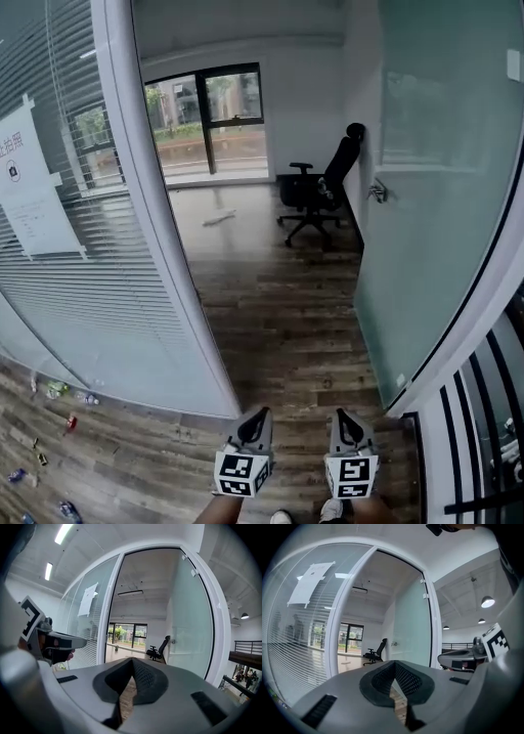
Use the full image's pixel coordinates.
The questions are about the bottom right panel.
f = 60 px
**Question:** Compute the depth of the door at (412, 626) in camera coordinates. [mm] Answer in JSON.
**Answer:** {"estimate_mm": 964}

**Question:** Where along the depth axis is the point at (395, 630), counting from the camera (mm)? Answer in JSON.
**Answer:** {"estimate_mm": 1390}

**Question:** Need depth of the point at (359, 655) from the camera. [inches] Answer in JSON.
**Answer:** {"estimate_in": 120.3}

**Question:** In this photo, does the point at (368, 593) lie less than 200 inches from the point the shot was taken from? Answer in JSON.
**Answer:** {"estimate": true}

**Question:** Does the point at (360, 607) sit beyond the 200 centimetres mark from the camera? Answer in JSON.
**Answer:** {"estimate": true}

